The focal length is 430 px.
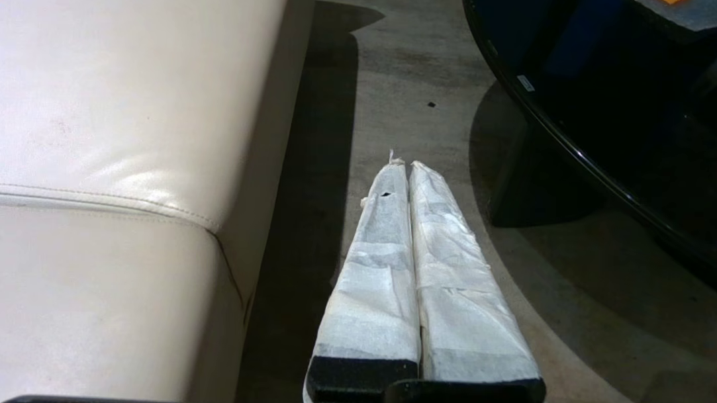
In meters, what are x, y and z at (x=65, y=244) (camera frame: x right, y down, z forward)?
(-0.217, 0.032, 0.318)

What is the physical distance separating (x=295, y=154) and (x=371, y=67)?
360mm

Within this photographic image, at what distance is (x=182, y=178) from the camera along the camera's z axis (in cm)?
36.3

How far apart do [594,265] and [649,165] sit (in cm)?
50.1

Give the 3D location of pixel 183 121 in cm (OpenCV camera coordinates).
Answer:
(-16.1, -7.3, 39.3)

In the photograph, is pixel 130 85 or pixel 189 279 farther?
pixel 130 85

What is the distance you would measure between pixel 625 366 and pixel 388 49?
912 millimetres

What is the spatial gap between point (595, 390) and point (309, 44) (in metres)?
1.01

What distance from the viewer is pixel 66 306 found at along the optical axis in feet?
0.96

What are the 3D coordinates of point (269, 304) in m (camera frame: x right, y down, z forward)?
(-0.155, 0.178, 0.744)

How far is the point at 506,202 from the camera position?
79.1 cm

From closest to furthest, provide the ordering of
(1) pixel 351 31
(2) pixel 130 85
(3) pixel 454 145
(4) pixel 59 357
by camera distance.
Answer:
(4) pixel 59 357 < (2) pixel 130 85 < (3) pixel 454 145 < (1) pixel 351 31

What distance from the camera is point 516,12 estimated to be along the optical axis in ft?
1.81

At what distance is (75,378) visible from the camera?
0.27 meters

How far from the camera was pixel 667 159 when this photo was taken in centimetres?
42.6

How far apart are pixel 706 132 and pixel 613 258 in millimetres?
475

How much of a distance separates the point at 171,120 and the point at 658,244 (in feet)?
3.17

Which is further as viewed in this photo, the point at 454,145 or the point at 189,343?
the point at 454,145

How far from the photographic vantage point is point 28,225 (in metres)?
0.33

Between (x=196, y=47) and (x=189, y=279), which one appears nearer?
(x=189, y=279)

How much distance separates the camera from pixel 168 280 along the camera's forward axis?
317 millimetres

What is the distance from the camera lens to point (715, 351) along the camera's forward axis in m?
0.78

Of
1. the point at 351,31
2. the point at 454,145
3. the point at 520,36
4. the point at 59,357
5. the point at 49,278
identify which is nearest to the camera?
the point at 59,357
